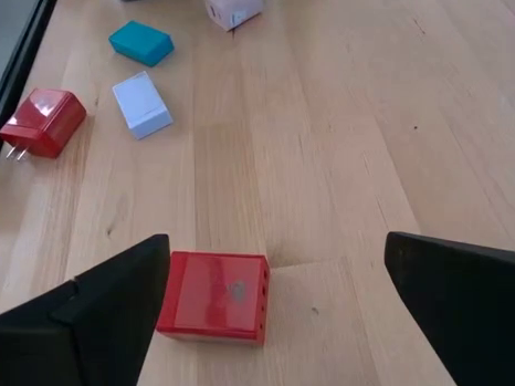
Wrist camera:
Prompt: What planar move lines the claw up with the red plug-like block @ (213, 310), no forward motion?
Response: left 2.9 centimeters, down 6.9 centimeters

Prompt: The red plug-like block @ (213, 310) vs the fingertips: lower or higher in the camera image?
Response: lower

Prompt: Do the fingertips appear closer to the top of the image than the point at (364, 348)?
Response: yes

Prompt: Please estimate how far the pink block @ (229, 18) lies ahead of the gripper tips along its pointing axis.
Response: 29.3 centimeters

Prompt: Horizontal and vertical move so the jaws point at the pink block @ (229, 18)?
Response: left 3.1 centimeters, up 9.0 centimeters

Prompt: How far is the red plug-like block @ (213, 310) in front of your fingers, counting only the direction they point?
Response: 5.8 centimeters

